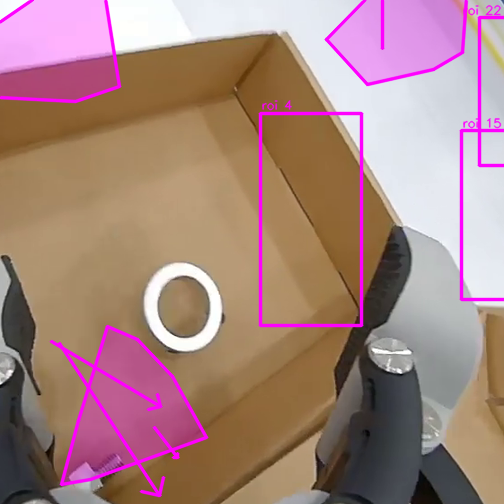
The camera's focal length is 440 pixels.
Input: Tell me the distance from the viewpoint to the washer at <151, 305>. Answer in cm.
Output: 25.7 cm
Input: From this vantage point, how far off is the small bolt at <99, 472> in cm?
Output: 22.2 cm
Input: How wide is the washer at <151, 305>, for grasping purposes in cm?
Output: 4.9 cm
